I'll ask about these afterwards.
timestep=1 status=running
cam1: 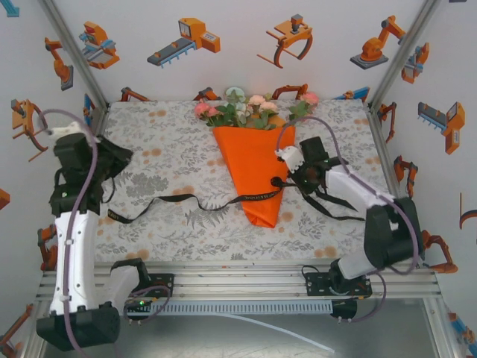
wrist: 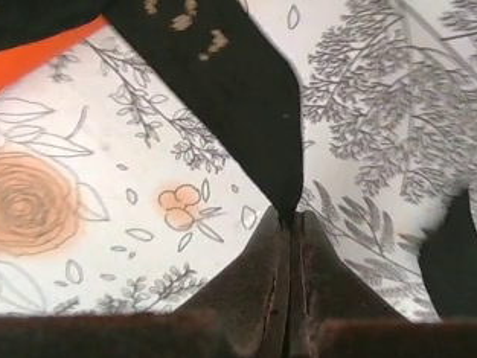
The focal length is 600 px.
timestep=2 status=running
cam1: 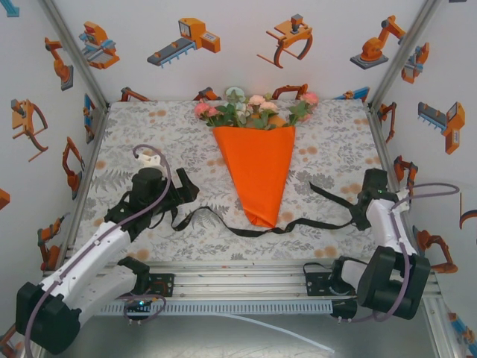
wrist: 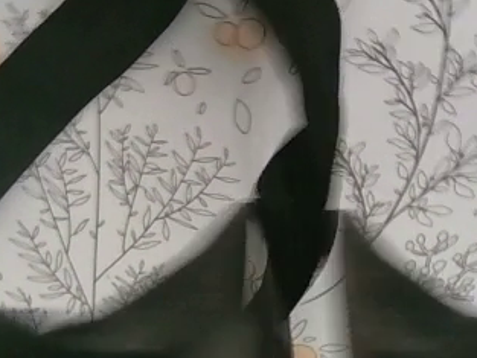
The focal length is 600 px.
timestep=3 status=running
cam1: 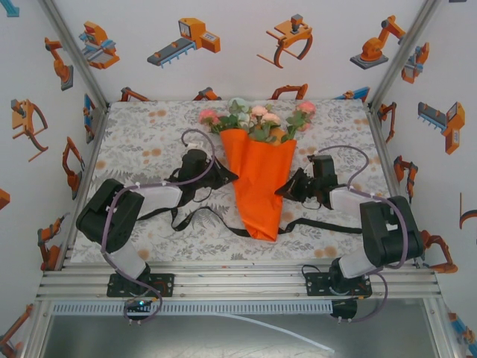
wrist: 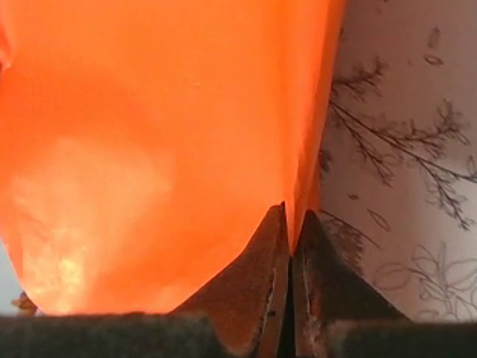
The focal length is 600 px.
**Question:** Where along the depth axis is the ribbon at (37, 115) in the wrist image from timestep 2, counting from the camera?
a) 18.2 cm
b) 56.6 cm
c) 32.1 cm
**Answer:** a) 18.2 cm

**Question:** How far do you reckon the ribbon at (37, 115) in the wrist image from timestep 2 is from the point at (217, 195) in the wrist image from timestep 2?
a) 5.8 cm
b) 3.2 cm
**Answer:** a) 5.8 cm

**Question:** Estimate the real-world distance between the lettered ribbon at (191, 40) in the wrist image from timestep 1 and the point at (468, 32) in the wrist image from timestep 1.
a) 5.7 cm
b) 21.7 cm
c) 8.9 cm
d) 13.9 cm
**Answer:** c) 8.9 cm

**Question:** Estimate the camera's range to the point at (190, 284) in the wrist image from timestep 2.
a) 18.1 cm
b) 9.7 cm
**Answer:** b) 9.7 cm

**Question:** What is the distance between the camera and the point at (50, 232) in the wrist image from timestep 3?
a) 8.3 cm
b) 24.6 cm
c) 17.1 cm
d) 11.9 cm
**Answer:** b) 24.6 cm

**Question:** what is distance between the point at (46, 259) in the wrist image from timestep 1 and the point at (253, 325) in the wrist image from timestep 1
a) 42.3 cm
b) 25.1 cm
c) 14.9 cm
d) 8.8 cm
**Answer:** c) 14.9 cm

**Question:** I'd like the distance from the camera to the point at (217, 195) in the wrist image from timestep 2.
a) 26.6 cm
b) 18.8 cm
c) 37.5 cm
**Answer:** b) 18.8 cm

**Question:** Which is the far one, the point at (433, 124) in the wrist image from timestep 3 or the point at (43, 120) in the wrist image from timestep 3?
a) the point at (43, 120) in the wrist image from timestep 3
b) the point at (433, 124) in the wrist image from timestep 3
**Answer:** a) the point at (43, 120) in the wrist image from timestep 3

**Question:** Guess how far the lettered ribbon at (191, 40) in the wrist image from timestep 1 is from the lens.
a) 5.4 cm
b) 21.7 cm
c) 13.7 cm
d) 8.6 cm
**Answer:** c) 13.7 cm

